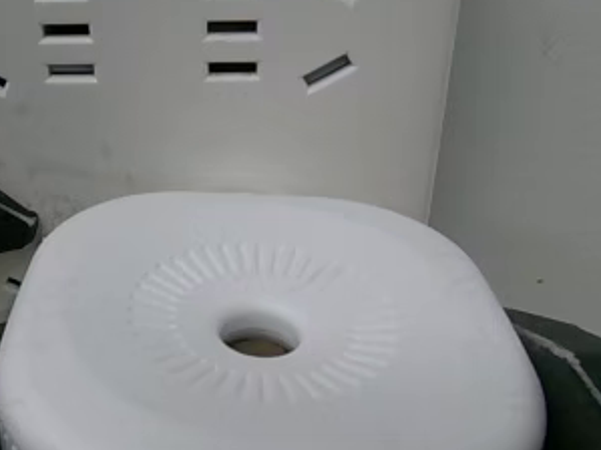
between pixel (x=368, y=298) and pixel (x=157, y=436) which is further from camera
Pixel (x=368, y=298)
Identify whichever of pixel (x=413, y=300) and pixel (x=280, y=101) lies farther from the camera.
Pixel (x=280, y=101)
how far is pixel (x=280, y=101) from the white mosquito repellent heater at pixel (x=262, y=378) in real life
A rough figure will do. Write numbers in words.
Five centimetres
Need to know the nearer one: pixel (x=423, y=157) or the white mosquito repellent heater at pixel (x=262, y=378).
The white mosquito repellent heater at pixel (x=262, y=378)
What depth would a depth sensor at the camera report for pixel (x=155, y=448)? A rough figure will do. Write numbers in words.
Seven centimetres
